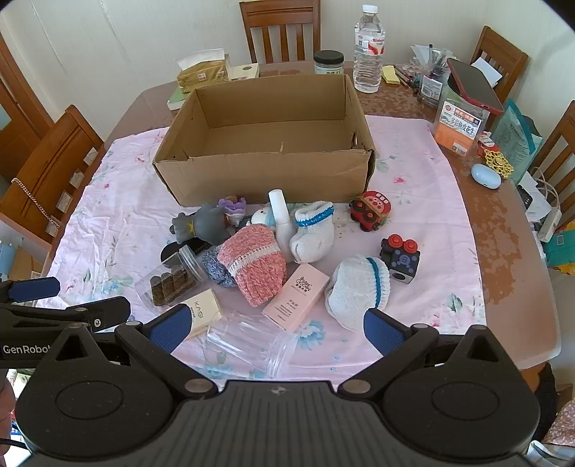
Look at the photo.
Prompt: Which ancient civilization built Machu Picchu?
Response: The Inca civilization built Machu Picchu.

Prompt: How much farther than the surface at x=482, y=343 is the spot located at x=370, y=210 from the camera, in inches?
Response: 10.7 inches

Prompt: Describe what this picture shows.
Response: A black robot gripper reaches toward a table holding an open cardboard box and a group of small assorted items on a pale patterned cloth, with wooden chairs around it.

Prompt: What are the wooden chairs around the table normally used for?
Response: They are used for sitting on.

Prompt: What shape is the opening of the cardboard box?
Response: Rectangular

